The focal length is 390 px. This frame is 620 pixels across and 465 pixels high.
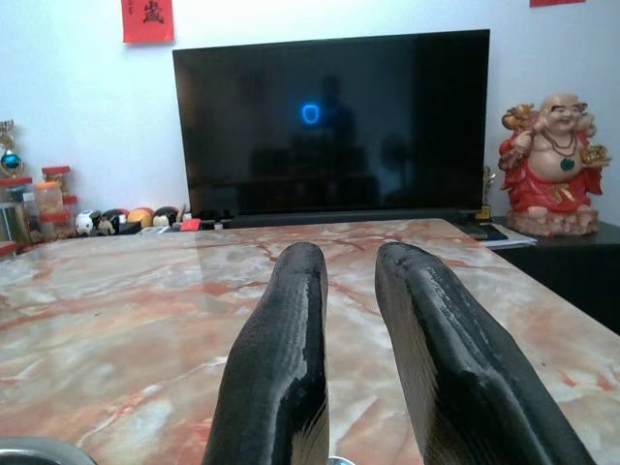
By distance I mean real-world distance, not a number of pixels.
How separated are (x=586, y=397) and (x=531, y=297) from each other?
17.3 cm

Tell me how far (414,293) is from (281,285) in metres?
0.03

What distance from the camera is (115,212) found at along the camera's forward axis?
1515mm

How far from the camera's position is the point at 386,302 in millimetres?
94

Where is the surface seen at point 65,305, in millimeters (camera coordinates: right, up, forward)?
(-306, -96, 488)

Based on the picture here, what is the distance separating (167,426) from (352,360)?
14.7 centimetres

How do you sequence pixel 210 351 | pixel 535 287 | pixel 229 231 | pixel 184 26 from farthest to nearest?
1. pixel 184 26
2. pixel 229 231
3. pixel 535 287
4. pixel 210 351

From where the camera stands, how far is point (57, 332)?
0.41 meters

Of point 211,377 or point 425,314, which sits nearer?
point 425,314

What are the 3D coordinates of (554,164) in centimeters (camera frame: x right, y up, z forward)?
(74.9, 19.9, 120.4)

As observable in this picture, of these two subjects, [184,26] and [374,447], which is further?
[184,26]

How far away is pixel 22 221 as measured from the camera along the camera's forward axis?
133.7cm

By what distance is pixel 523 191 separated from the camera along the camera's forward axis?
126.3cm

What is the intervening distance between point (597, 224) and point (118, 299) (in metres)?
1.36

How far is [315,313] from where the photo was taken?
0.223 ft

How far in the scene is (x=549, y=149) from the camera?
121.4 centimetres

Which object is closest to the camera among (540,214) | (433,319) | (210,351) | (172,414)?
(433,319)

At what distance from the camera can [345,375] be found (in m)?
0.31

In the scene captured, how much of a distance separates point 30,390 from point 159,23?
4.707 feet

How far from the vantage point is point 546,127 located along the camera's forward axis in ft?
4.01

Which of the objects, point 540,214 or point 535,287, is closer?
point 535,287

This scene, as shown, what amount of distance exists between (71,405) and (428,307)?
323 millimetres

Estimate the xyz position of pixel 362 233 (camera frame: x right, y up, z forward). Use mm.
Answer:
(100, -10, 756)
